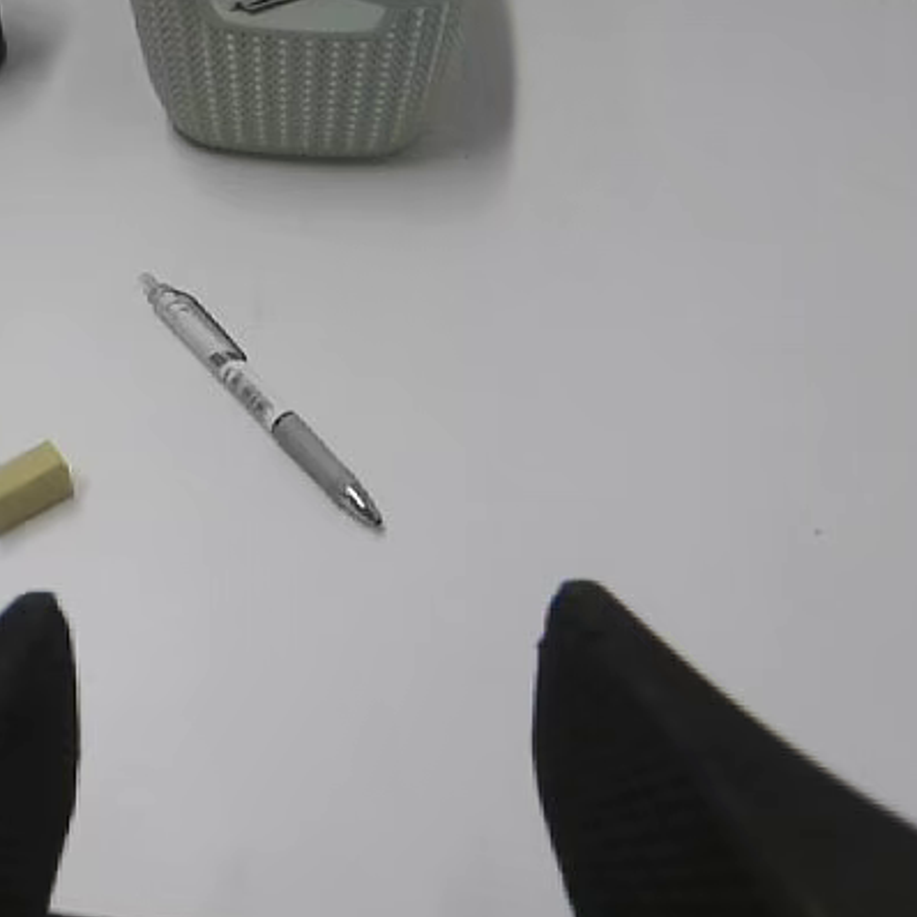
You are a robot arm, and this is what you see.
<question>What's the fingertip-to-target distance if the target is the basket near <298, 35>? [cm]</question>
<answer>around 36 cm</answer>
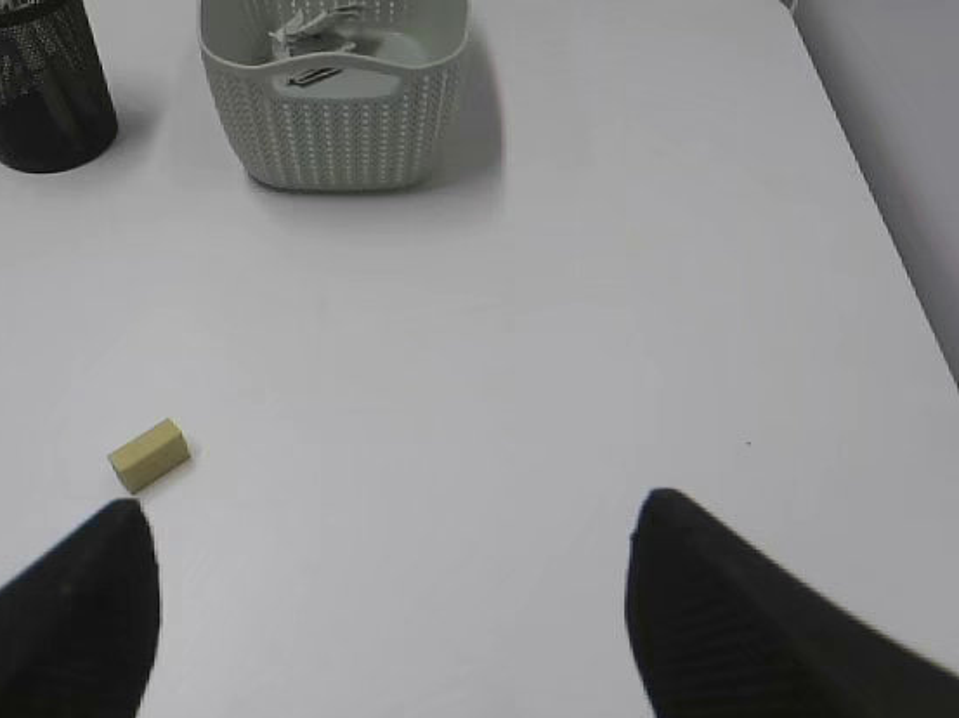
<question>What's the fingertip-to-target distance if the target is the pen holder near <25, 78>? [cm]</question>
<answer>around 45 cm</answer>
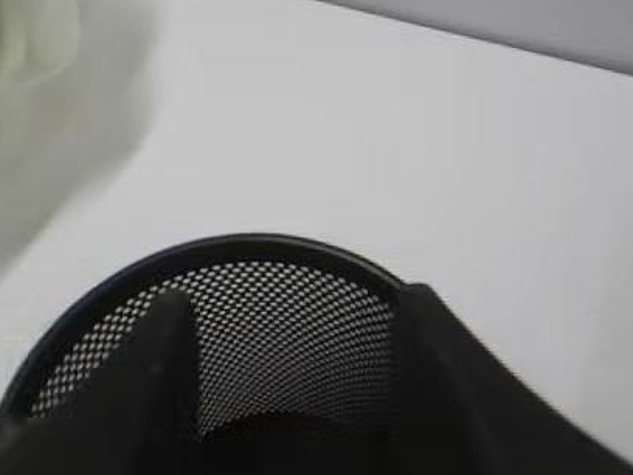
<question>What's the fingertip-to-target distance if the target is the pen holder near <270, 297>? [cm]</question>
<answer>around 4 cm</answer>
